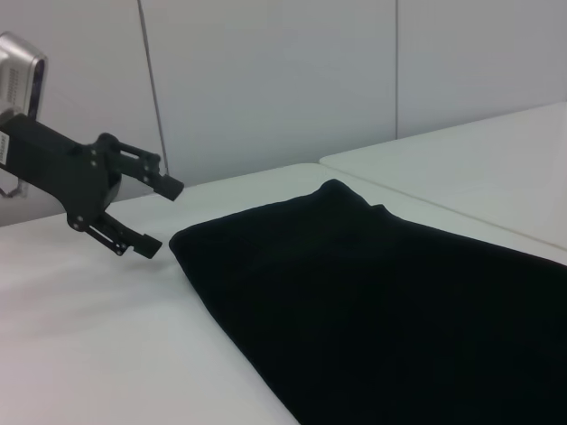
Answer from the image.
Work out how far the shirt at pixel (401, 302) is from the surface at (396, 194).
Answer:
The distance is about 26.1 centimeters.
Work out how far the surface at (473, 318) is from the surface at (27, 143).
Answer:
The distance is about 36.1 centimeters.
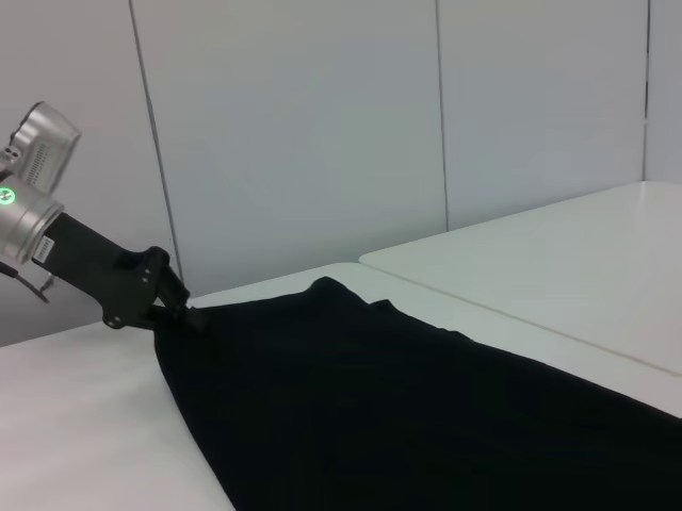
Work out how far the shirt at pixel (405, 405) is from the surface at (423, 104).
Answer:
The distance is about 55.6 centimeters.
Work out how far the surface at (605, 23) is from the surface at (360, 323).
Answer:
The distance is about 70.9 centimeters.
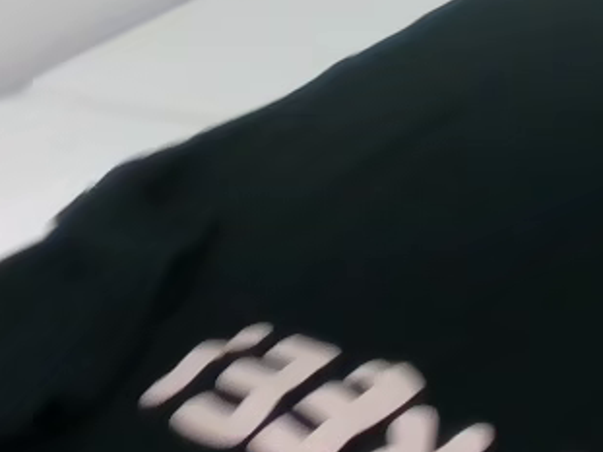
Work out how far the surface at (485, 247) is from the surface at (220, 113).
Answer:
The distance is about 27.0 centimeters.
Work out how far the surface at (338, 224) is from the surface at (344, 301).
Answer:
The distance is about 6.6 centimeters.
